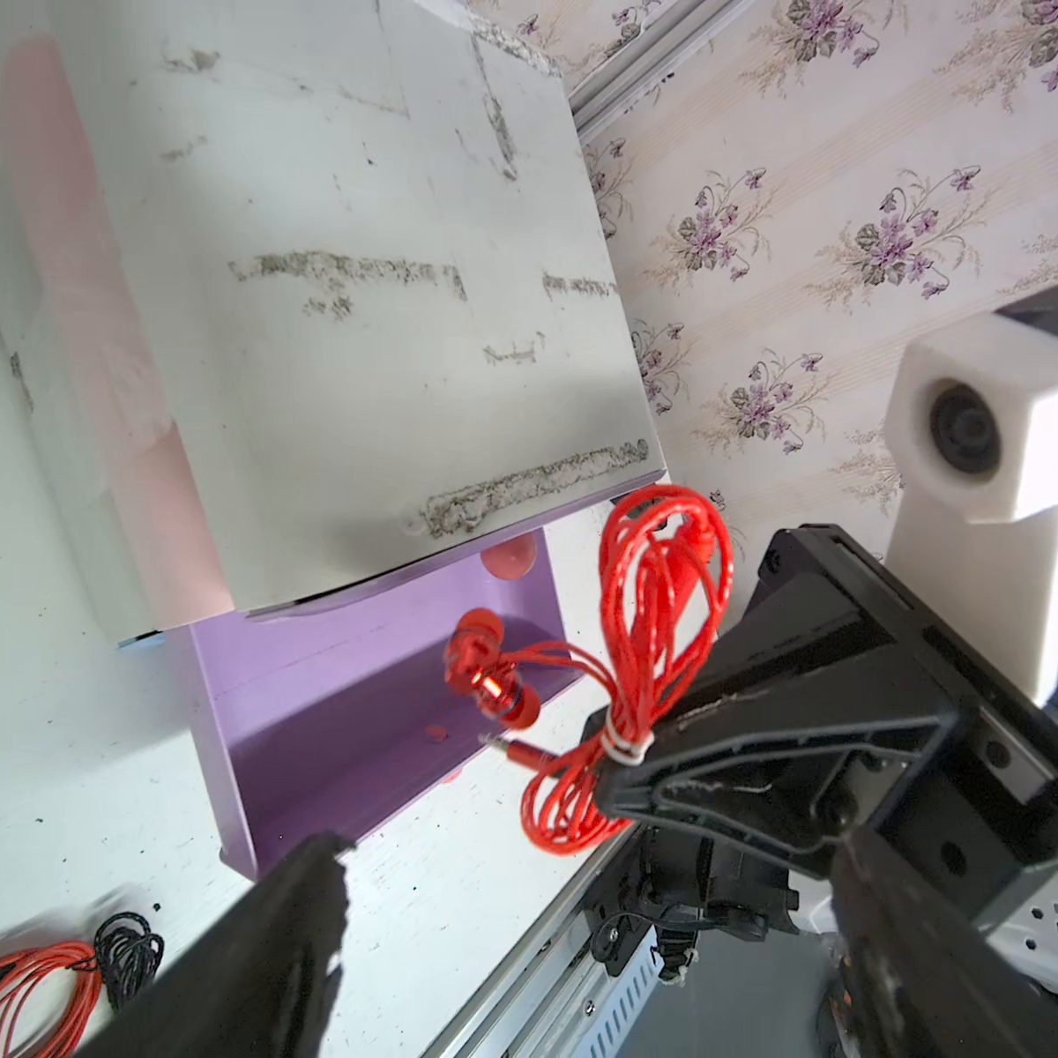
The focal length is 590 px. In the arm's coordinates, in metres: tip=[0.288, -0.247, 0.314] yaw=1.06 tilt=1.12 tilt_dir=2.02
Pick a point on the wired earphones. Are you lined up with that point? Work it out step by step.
Wired earphones: at (659, 596)
Spot straight below the gripper: (96, 795)
Gap right in the picture ≈ 0.017 m
Gap up in the picture ≈ 0.043 m
Picture right, in the arm's axes = (cos(yaw), sin(yaw)) = (cos(1.06), sin(1.06)) = (0.489, 0.872)
Picture up, in the arm's axes = (-sin(yaw), cos(yaw)) = (-0.872, 0.489)
Move = gap right × picture right + gap up × picture up = 0.017 × (0.489, 0.872) + 0.043 × (-0.872, 0.489) = (-0.029, 0.036) m
Goal = tip + move = (0.288, -0.247) + (-0.029, 0.036) = (0.259, -0.211) m
Distance to move = √((-0.029)² + 0.036²) = 0.046 m
Lined up (within 0.02 m)? 0.046 ≥ 0.02, so no
